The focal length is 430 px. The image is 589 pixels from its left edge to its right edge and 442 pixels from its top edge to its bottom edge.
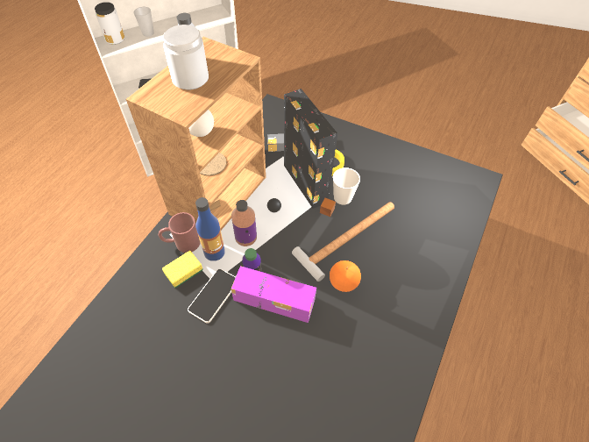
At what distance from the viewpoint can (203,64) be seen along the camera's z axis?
35.74 inches

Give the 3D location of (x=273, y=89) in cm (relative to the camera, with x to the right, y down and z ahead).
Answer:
(-13.8, -87.3, 282.7)

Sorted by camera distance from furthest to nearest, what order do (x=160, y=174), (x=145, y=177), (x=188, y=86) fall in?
(x=145, y=177) → (x=160, y=174) → (x=188, y=86)

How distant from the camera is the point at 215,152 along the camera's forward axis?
1.02m

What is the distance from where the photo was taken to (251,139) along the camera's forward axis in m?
1.24

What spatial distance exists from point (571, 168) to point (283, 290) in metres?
1.98

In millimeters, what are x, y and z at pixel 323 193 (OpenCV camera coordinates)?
(85, -80, 1257)

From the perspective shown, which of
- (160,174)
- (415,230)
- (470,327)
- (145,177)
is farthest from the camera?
(145,177)

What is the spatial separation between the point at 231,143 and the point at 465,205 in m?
0.72

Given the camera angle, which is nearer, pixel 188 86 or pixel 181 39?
pixel 181 39

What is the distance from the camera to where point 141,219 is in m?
2.21

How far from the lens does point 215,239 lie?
110.2 cm

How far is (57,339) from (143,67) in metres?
1.33

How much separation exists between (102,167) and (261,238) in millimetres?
1595

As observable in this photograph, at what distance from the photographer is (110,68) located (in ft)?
6.45

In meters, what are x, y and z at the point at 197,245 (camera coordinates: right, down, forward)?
(-0.275, 0.069, 1.197)

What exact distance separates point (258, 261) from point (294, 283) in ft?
0.36

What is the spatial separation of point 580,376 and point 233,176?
5.443 ft

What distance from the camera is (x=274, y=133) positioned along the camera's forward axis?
147.6 cm

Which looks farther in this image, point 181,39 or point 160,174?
point 160,174

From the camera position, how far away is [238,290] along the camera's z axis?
3.468 feet

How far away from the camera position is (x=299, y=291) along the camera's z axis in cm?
106.1
